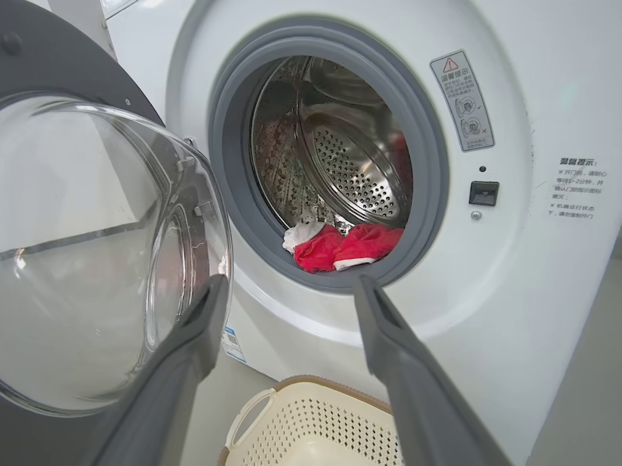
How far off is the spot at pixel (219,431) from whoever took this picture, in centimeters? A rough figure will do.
Approximately 60 cm.
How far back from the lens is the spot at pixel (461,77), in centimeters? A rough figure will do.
Approximately 28 cm.
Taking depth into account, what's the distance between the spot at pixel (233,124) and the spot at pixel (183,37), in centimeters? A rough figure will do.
Approximately 12 cm.
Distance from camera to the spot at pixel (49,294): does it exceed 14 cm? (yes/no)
Yes.
